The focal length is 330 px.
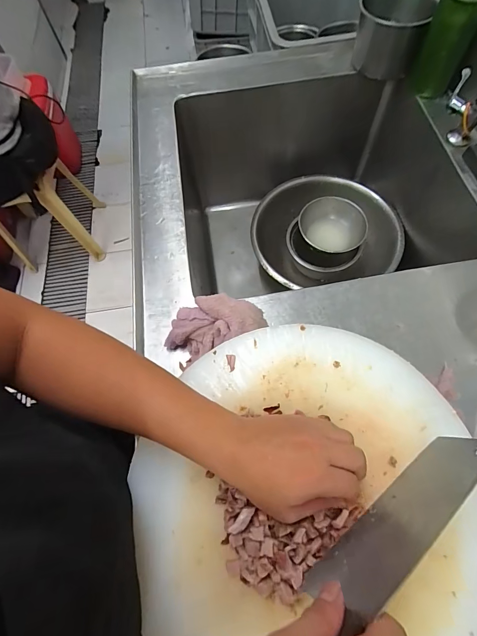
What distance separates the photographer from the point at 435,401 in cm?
34.9

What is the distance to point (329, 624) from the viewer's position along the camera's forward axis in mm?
194

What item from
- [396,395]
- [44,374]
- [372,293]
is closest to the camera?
[44,374]

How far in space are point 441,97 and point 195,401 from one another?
0.798 m

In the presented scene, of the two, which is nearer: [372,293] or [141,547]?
[141,547]

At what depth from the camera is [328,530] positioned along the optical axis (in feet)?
1.018

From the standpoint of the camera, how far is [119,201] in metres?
1.927

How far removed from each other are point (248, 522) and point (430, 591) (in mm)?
170

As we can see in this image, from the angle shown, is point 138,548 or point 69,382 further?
point 138,548

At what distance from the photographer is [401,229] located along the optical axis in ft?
2.593

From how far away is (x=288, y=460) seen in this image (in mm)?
275

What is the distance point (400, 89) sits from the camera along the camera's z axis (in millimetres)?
695

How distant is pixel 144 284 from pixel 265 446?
1.137 feet

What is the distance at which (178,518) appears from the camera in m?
0.329

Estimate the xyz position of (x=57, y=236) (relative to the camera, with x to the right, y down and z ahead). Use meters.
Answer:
(-0.945, -0.430, 1.738)

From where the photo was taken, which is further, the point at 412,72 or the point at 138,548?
the point at 412,72

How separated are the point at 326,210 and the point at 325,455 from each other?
2.388 feet

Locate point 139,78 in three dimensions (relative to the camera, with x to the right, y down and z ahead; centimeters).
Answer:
(-23.4, -56.8, 76.2)

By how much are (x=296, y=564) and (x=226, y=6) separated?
2.481 metres

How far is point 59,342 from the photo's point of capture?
0.289 meters

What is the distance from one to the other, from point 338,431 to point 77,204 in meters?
1.918

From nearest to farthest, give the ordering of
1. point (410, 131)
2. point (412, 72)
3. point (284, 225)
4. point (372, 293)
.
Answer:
point (372, 293) → point (412, 72) → point (410, 131) → point (284, 225)

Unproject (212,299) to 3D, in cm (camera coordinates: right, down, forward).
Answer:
(-3.4, -2.5, 44.4)
